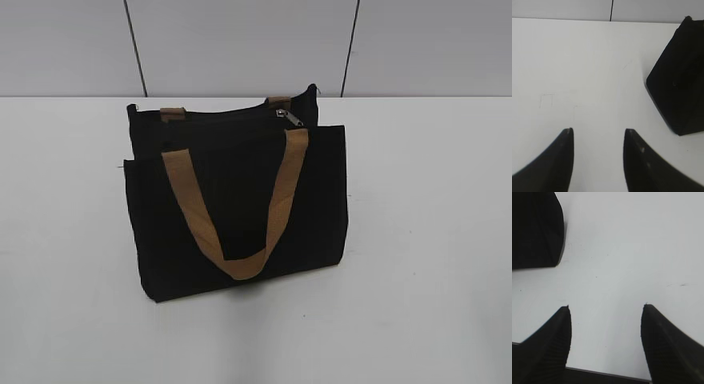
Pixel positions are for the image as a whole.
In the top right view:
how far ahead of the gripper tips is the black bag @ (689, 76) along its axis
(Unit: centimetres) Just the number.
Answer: 25.2
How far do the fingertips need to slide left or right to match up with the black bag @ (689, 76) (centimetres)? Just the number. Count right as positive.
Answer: 17.1
